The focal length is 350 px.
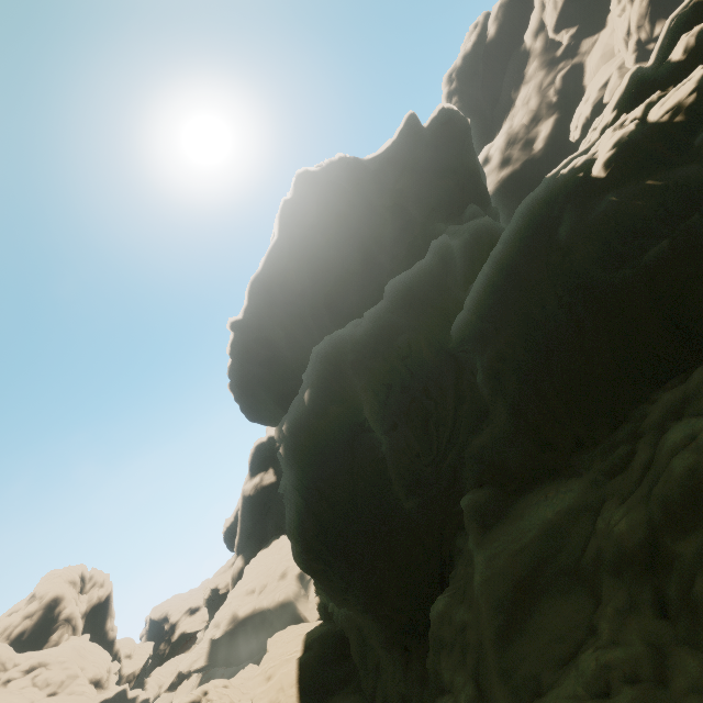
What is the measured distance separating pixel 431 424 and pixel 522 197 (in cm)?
7318

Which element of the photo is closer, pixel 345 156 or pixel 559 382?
pixel 559 382

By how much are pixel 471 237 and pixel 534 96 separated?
65.6 m

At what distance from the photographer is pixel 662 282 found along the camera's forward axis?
13570 mm

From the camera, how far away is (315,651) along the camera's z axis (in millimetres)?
30766

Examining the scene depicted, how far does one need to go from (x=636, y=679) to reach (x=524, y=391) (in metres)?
10.3

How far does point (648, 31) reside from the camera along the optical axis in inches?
1848

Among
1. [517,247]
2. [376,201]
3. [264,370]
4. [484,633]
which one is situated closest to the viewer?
[484,633]

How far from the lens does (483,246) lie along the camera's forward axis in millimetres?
29594

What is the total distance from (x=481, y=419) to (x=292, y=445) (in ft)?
39.2

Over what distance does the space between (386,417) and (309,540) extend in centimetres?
922

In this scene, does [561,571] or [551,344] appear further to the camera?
[551,344]

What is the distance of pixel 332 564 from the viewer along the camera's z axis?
837 inches

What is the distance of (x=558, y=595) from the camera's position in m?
11.6

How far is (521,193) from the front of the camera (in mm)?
74062

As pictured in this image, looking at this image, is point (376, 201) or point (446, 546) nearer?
point (446, 546)

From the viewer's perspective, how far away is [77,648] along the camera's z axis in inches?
2835

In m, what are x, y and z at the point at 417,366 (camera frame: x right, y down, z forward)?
(3.84, 0.86, 20.33)

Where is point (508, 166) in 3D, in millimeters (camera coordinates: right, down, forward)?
(33565, -39690, 75375)

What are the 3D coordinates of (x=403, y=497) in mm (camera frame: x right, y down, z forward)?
(2973, 8294, 20031)

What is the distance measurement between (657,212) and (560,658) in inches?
586

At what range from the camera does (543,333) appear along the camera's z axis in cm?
1645

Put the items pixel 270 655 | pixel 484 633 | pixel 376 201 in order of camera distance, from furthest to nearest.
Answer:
1. pixel 376 201
2. pixel 270 655
3. pixel 484 633
